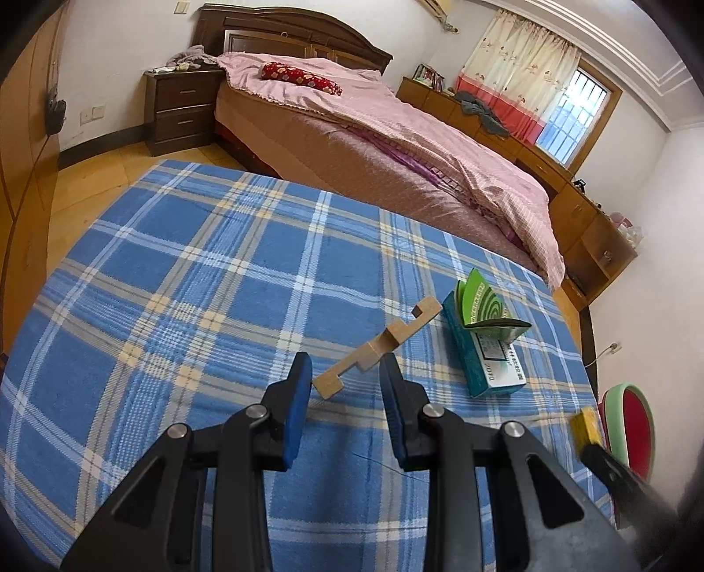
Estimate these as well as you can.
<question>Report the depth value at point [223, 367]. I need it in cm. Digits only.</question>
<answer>12.8</answer>
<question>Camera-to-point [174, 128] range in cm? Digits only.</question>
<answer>108.6</answer>
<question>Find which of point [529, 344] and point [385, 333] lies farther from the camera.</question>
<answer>point [529, 344]</answer>
